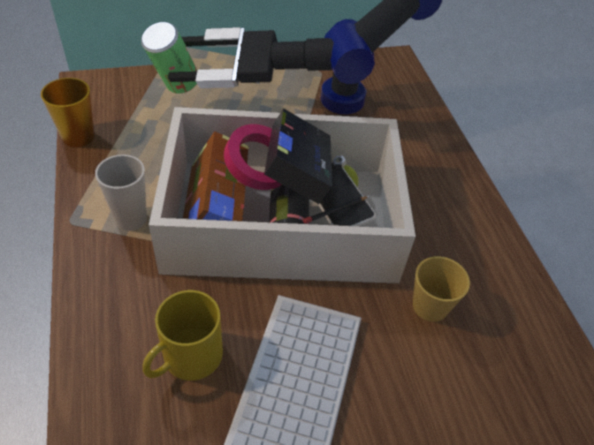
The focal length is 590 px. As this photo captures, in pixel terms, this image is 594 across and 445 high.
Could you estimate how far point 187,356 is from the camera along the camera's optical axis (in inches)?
29.81

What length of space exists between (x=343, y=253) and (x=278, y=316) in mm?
133

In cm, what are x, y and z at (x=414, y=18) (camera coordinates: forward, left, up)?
(106.6, -21.3, 37.3)

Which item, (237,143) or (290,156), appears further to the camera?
(237,143)

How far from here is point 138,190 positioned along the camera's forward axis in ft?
2.969

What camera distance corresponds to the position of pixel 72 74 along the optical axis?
122.7 centimetres

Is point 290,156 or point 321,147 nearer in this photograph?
point 290,156

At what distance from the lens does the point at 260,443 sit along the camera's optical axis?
2.444 feet

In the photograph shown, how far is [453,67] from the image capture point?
2387 millimetres

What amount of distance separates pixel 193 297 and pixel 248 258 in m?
0.123

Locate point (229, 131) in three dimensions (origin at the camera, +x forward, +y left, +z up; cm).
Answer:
(101.8, 11.7, 15.8)

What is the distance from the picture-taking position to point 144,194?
935 mm

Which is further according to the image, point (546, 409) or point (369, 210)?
point (369, 210)

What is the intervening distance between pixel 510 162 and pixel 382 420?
148.1 centimetres

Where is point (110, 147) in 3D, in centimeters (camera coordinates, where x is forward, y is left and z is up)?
(109.6, 34.6, 14.0)

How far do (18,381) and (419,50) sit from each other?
191.6 centimetres

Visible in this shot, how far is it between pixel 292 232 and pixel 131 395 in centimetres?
31.0

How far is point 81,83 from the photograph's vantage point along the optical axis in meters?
1.052

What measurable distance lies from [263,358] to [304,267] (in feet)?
0.521

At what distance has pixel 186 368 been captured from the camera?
0.784 metres

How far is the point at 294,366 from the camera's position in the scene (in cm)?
81.6
